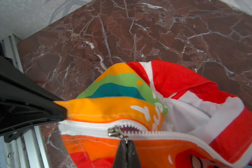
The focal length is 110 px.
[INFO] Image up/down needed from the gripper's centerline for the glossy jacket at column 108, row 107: up
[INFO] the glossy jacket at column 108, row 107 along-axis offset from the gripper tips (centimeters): 2.8
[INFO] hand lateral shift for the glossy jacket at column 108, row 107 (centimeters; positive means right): -1.6
